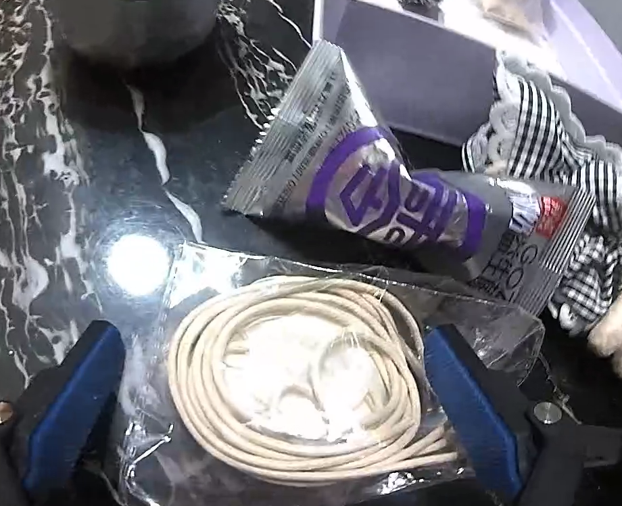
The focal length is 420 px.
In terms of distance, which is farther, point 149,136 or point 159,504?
point 149,136

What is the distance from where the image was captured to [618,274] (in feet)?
0.438

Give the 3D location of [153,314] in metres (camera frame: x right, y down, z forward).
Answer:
(-0.049, 0.020, 0.122)

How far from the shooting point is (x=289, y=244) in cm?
14.5

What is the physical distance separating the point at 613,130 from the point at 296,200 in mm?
177

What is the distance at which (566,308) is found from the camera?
0.464 feet

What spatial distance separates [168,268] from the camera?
0.426 ft

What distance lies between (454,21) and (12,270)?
0.309 metres

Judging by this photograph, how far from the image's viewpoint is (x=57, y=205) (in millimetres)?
128

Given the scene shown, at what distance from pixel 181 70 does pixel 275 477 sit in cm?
17.0

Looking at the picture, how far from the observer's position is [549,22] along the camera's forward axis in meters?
0.290

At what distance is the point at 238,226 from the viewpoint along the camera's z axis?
14.4 cm

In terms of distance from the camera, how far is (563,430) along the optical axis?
68 mm

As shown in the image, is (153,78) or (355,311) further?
(153,78)

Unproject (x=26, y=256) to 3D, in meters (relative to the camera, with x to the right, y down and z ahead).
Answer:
(-0.095, 0.003, 0.116)

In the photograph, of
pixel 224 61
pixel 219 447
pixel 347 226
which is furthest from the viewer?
pixel 224 61

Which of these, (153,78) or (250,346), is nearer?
(250,346)

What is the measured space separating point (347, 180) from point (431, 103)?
81 mm

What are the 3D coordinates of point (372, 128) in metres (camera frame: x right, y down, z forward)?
(0.018, -0.036, 0.116)

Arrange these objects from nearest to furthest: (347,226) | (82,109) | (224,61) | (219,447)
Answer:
(219,447), (347,226), (82,109), (224,61)

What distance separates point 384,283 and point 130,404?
0.083 m

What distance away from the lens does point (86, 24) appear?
0.419 ft

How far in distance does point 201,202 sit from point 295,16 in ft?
0.469
